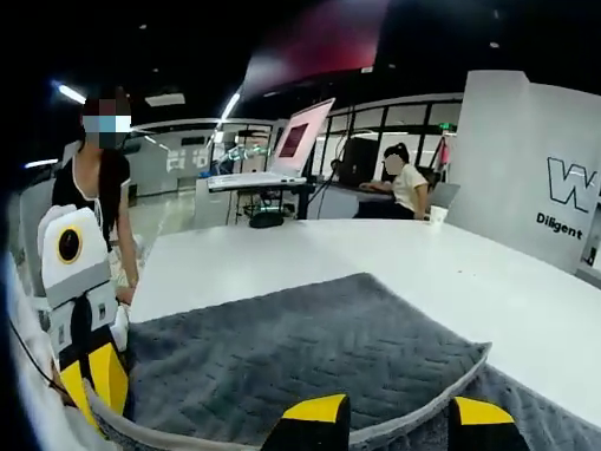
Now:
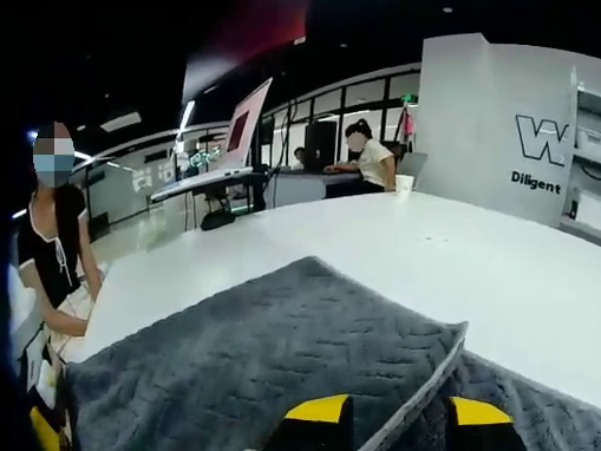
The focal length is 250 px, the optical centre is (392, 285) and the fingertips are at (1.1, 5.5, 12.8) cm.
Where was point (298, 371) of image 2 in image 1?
[366, 358]
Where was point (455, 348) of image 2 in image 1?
[481, 360]
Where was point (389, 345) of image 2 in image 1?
[432, 349]
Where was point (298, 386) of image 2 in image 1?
[367, 369]
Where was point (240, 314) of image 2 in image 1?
[310, 310]
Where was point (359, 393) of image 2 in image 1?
[412, 378]
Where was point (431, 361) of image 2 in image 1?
[462, 366]
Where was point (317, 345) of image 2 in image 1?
[379, 342]
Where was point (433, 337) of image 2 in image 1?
[464, 349]
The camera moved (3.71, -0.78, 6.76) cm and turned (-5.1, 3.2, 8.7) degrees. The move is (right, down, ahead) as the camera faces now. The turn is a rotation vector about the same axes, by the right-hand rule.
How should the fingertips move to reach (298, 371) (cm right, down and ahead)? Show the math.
Match in image 1: (366, 358)
Lens distortion: too large to triangulate
Estimated depth ≈ 15.3 cm
Right of the camera ≈ -6.4 cm
Down from the camera ≈ 5.8 cm
From the fingertips = (right, down, depth) - fingertips = (-6.4, 5.8, 15.3) - (1.1, 5.5, 12.8) = (-7.5, 0.3, 2.5) cm
If I closed now, would that point be between the fingertips? no
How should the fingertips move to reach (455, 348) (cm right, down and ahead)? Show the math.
Match in image 1: (481, 360)
Lens distortion: too large to triangulate
Estimated depth ≈ 18.1 cm
Right of the camera ≈ 4.8 cm
Down from the camera ≈ 4.8 cm
From the fingertips = (right, down, depth) - fingertips = (4.8, 4.8, 18.1) - (1.1, 5.5, 12.8) = (3.7, -0.7, 5.3) cm
If I closed now, would that point be between the fingertips? no
